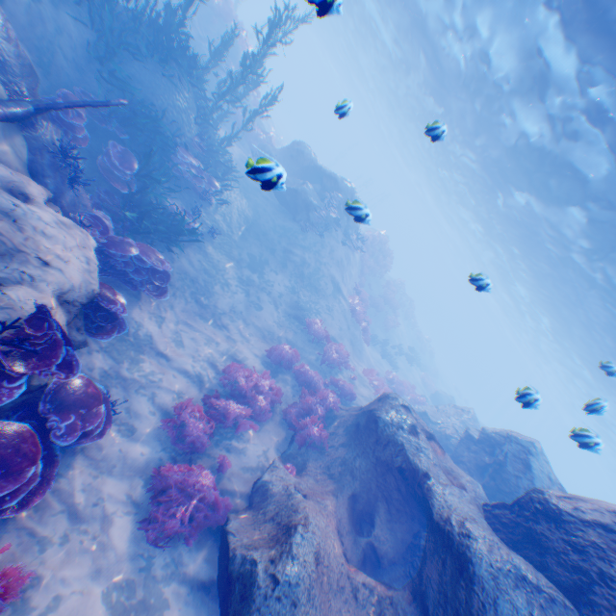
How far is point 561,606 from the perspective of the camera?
15.5ft

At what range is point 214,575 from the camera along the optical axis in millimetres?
5906

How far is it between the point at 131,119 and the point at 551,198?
19490 millimetres

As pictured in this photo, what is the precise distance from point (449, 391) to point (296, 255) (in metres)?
38.6

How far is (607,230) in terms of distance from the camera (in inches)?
535

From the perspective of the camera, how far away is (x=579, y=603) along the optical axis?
4801 millimetres

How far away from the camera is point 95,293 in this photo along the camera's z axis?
5.45 metres

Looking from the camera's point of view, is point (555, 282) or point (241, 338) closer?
point (241, 338)

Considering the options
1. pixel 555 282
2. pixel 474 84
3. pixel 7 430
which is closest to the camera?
pixel 7 430

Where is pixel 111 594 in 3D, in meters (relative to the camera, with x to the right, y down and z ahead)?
(-3.04, 4.42, 4.75)

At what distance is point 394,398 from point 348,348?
25.1 feet

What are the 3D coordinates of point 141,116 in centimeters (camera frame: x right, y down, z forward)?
(-536, -617, 995)

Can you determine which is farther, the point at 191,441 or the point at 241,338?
the point at 241,338

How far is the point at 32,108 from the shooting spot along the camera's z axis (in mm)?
5770

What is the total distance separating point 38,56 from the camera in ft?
24.5

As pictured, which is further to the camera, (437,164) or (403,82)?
(437,164)

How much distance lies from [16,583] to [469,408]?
19.3m

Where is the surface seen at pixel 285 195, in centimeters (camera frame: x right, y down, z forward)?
(-133, -661, 1816)

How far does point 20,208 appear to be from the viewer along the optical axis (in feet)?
16.3

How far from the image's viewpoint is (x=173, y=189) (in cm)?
1158

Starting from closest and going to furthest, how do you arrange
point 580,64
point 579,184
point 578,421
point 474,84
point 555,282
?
point 580,64 → point 579,184 → point 474,84 → point 555,282 → point 578,421

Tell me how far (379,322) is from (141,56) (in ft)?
76.4

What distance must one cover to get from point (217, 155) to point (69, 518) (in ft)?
44.4
